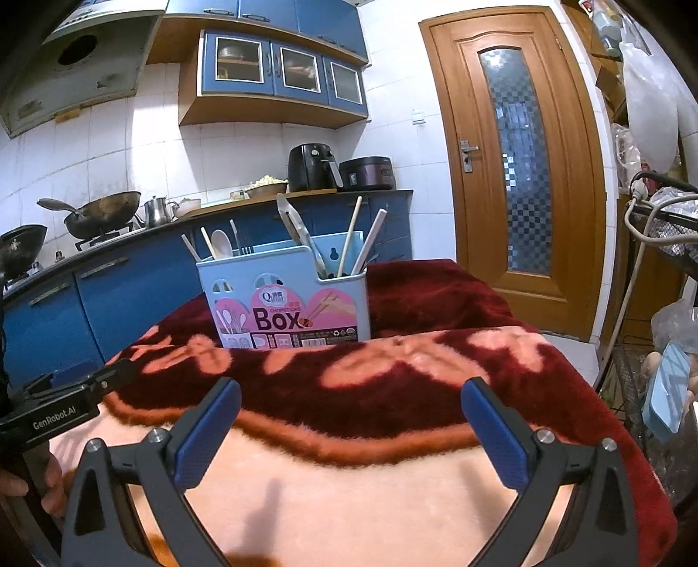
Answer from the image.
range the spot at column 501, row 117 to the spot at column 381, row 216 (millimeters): 1362
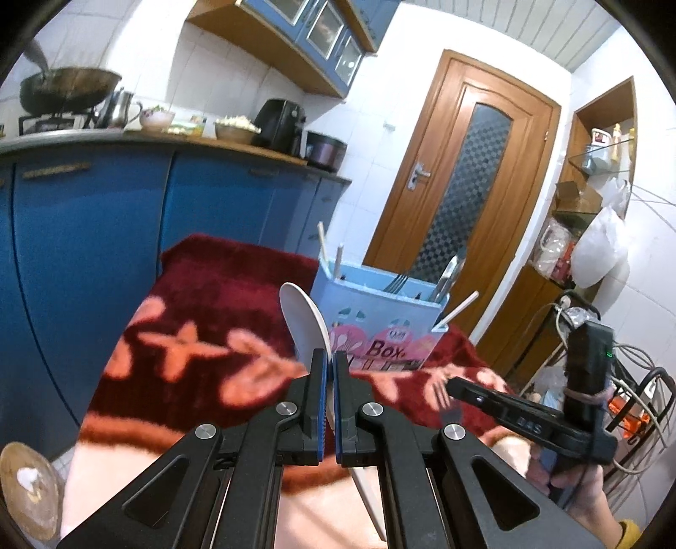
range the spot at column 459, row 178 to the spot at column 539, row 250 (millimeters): 630
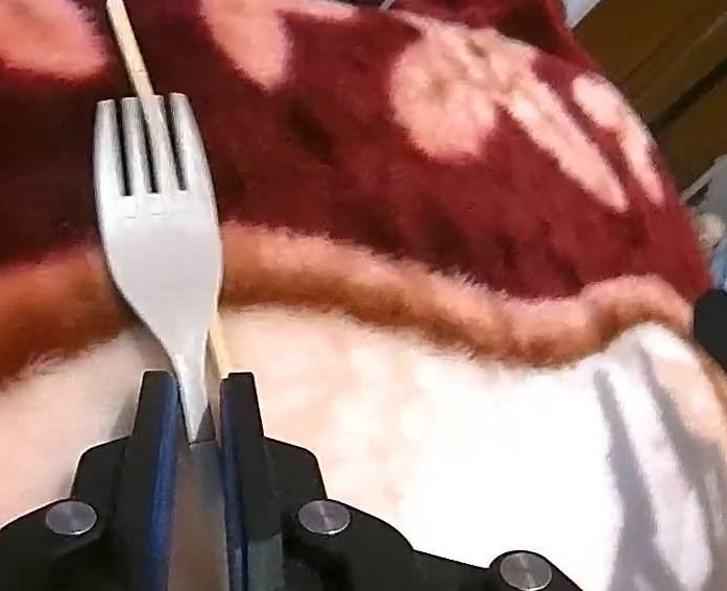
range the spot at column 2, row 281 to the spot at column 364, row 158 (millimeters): 114
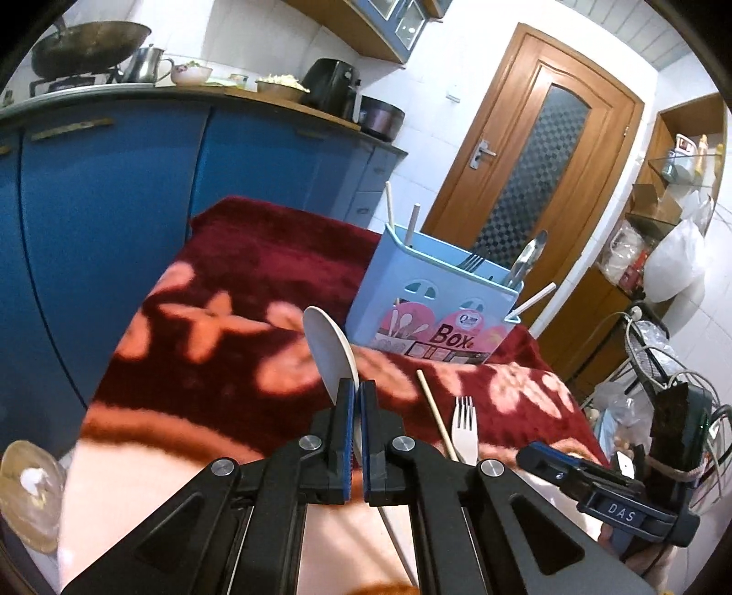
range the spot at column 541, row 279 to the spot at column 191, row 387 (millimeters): 1662
